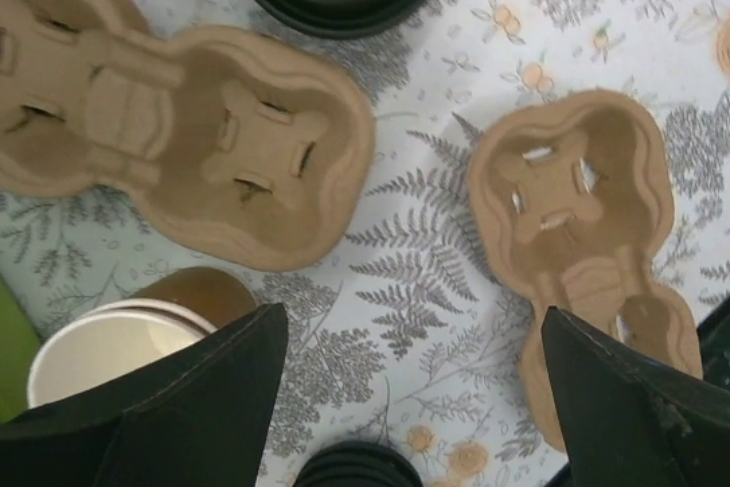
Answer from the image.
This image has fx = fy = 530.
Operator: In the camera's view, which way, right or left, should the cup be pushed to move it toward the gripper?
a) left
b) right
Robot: b
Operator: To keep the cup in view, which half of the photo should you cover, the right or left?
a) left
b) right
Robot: b
